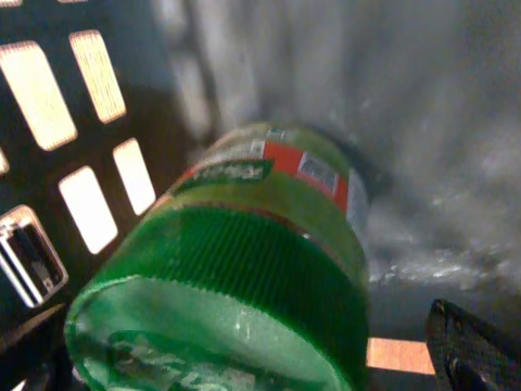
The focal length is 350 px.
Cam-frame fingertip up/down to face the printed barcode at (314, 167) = up
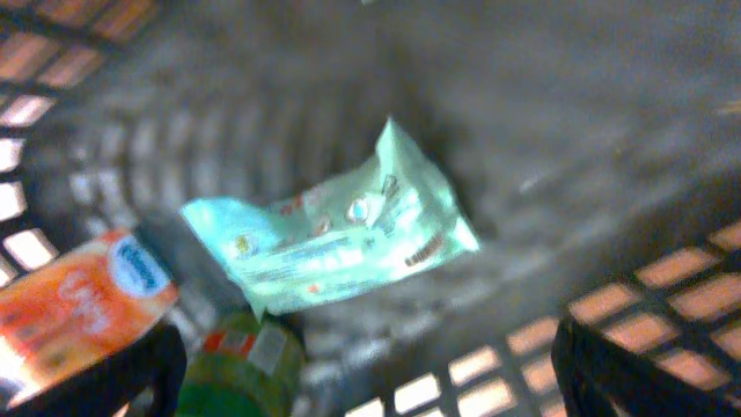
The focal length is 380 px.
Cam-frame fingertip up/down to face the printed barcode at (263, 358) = down
